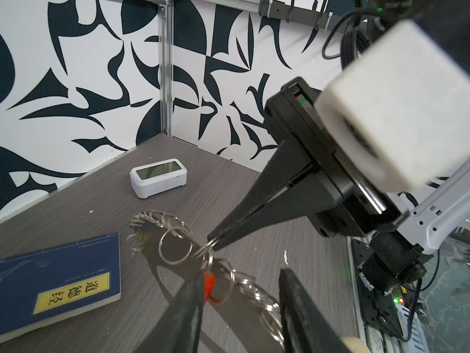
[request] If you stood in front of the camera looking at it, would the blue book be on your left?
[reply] No
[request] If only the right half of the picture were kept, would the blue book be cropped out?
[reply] Yes
